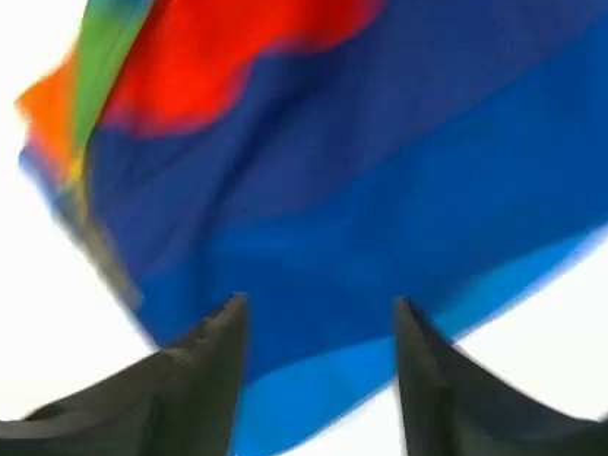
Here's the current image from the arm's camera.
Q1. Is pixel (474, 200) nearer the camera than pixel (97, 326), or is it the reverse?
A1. Pixel (474, 200)

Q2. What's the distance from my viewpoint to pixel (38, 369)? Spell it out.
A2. Thirty centimetres

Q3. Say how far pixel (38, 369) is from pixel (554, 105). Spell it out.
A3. Twenty-eight centimetres

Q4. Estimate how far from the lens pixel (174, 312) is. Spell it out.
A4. Twenty-one centimetres

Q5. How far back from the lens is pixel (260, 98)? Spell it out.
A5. Twenty-two centimetres

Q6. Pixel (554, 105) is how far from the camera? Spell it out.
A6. Twenty-two centimetres

